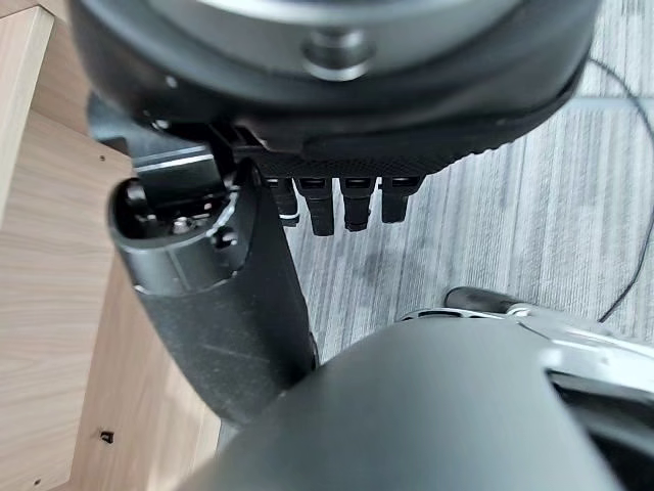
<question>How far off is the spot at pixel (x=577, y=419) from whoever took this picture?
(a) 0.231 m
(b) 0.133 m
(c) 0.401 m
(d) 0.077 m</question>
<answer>(d)</answer>
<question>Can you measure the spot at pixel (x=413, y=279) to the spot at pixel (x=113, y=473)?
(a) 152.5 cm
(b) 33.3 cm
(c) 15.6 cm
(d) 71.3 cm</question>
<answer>(d)</answer>
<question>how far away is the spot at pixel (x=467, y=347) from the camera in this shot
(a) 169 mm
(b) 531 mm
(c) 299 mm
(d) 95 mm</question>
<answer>(d)</answer>
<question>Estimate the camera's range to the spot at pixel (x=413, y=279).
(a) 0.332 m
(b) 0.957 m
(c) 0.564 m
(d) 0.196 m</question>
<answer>(c)</answer>
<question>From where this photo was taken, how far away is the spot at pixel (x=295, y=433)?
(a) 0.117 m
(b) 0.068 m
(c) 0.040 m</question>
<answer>(b)</answer>
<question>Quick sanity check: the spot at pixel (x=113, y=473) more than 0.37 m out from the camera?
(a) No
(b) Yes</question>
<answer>(b)</answer>
